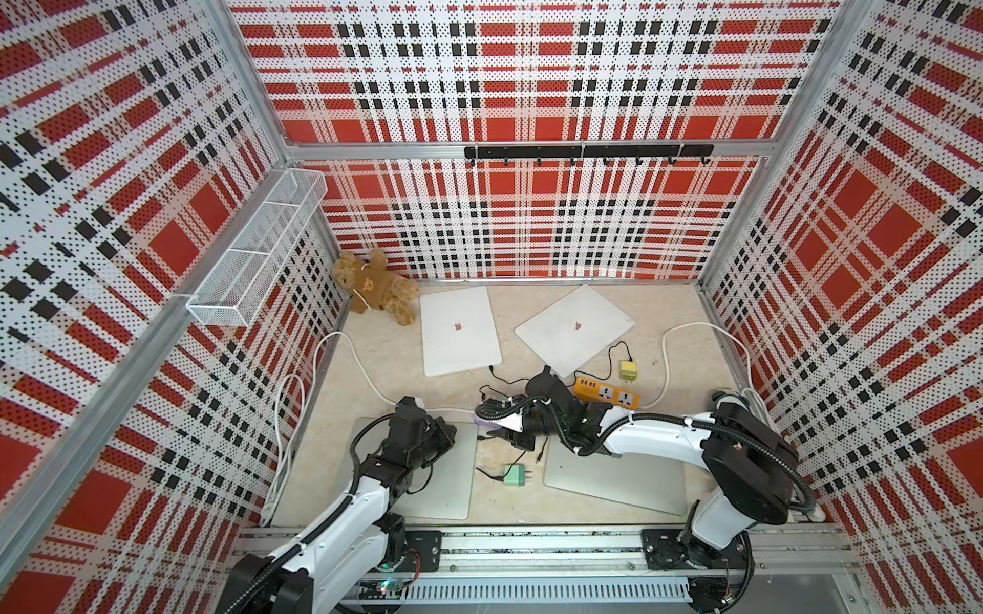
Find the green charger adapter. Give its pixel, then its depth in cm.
(517, 474), 82.7 cm
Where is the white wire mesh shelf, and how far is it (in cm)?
(241, 274), 72.5 cm
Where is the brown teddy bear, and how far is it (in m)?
(370, 284), 1.117 m
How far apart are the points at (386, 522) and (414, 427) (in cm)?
16.5
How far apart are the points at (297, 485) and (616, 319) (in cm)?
93.0
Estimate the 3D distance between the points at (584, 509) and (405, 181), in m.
0.914
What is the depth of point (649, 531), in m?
0.769
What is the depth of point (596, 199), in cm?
106.1
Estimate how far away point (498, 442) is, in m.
0.895
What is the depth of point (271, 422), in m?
0.875
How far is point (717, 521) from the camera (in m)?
0.576
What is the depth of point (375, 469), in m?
0.627
